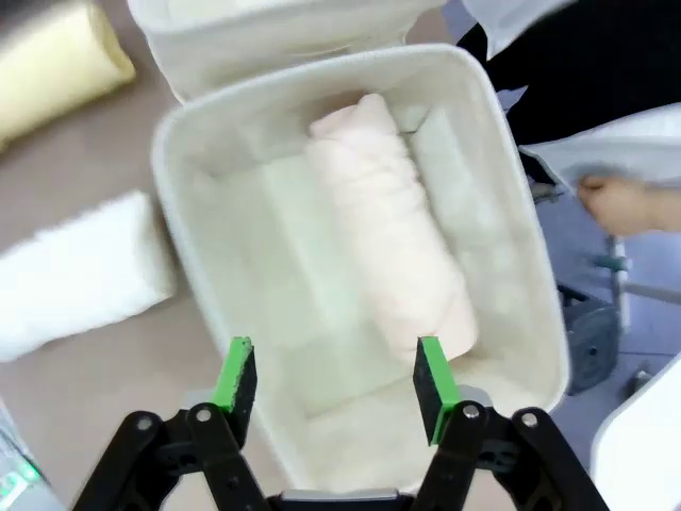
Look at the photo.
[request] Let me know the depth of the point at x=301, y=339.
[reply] approx. 0.335 metres
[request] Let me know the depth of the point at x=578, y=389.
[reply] approx. 1.004 metres
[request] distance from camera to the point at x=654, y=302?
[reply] approx. 1.403 metres
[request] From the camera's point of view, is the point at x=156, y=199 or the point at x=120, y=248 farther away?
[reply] the point at x=156, y=199
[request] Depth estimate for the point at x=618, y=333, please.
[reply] approx. 1.011 metres
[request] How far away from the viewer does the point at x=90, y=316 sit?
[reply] approx. 0.252 metres
